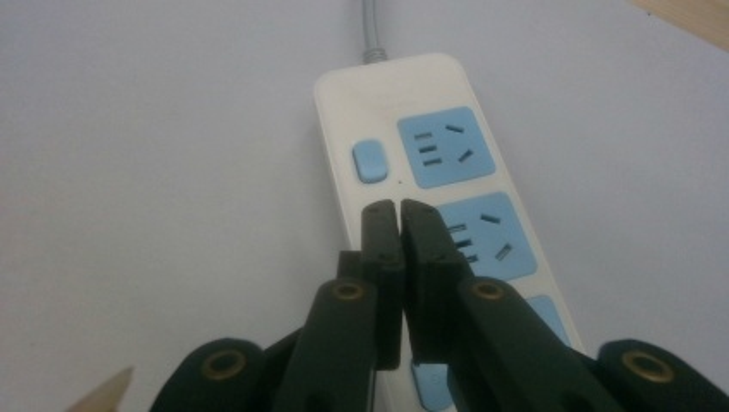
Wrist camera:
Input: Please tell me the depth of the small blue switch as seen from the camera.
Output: 15.0 cm
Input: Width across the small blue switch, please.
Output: 1.1 cm
